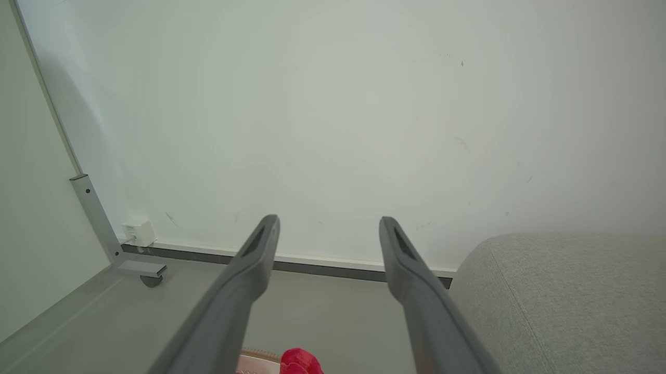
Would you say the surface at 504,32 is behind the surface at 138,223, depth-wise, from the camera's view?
no
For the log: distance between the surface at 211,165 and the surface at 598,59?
0.912 meters
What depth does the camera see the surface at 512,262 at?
0.348 meters
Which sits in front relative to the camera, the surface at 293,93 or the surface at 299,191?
the surface at 293,93
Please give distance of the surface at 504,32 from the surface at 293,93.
0.443 meters
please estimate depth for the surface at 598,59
0.440 meters
